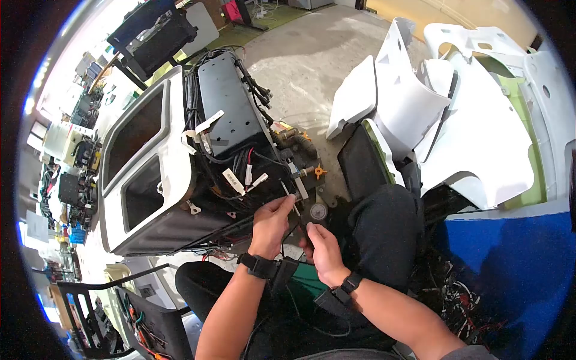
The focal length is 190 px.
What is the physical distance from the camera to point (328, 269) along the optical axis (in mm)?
311

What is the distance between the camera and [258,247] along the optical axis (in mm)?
295

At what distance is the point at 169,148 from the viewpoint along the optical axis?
0.869 ft

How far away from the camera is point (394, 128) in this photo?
0.51m

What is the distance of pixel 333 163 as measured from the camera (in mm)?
846

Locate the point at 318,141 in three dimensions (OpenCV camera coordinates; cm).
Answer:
(8.5, -24.0, 89.6)

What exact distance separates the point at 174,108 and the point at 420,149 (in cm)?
67.2

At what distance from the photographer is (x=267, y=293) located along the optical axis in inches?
11.81

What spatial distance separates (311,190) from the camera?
767 mm

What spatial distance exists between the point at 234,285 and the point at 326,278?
164mm

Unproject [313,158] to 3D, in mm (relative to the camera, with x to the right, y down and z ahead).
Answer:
(50, -132, 764)

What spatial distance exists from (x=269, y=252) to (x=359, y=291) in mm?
175

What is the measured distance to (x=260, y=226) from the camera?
320 millimetres

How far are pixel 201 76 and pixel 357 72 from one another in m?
0.66

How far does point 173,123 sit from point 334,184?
0.66m

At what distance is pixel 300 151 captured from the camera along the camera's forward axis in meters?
0.76

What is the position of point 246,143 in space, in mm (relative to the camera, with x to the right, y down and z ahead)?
(-79, -66, 252)
